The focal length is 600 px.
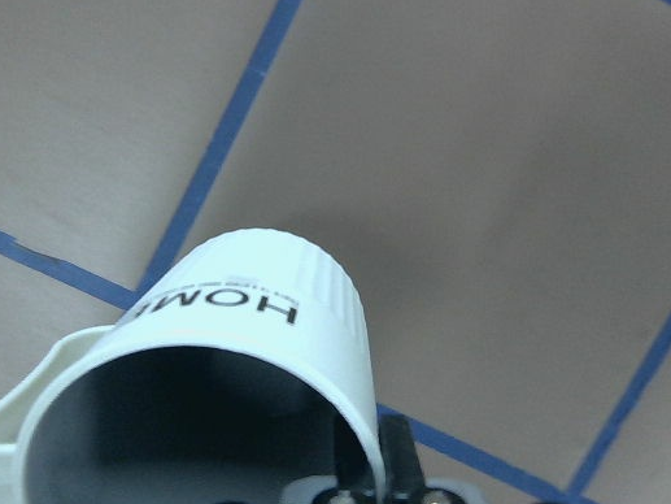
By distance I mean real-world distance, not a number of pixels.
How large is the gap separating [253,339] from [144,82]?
0.186m

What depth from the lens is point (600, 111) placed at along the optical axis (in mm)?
286

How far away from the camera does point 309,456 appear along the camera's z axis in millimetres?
200

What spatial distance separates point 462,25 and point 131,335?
218 mm

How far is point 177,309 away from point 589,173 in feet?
0.743

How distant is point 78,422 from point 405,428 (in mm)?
85

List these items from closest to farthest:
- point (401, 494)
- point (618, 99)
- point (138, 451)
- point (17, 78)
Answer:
1. point (401, 494)
2. point (138, 451)
3. point (17, 78)
4. point (618, 99)

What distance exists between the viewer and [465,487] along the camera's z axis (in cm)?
12.6

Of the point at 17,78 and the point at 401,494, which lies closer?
the point at 401,494

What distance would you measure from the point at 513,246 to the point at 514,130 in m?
0.055

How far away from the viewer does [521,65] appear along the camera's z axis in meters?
0.281

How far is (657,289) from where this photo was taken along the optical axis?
301mm

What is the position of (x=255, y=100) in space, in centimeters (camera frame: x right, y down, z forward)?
(-3.7, -6.9, 27.4)

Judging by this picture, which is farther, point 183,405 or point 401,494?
point 183,405

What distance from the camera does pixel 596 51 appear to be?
282mm

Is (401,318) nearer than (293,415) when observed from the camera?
No

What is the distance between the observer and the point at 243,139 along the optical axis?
0.905ft

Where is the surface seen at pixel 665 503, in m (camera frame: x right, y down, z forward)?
(0.171, 0.130, 0.317)

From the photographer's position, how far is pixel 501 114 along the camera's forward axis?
283mm

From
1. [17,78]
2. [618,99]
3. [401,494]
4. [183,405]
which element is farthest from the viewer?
[618,99]

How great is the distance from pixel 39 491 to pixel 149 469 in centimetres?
4.3

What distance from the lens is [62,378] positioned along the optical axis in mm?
127

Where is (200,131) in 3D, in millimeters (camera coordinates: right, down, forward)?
(-62, -55, 274)
